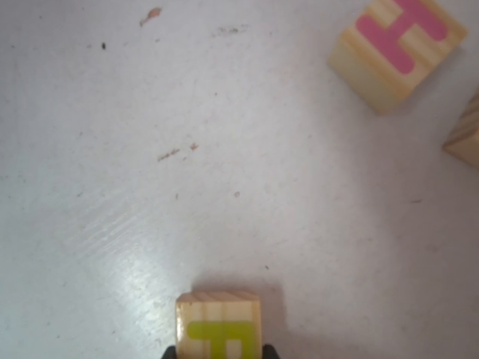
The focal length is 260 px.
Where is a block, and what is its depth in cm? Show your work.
Pixel: (403, 35)
Endpoints: (363, 13), (427, 75)
Size in pixels = sqrt((427 - 363)**2 + (75 - 13)**2) = 89 px
Physical size ~ 3.0 cm
Depth = focal length * physical size / size in pixels = 260 * 3.0 / 89 = 8.8 cm
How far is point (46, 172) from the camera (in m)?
0.11
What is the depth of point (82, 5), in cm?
11.3
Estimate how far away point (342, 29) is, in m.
0.10
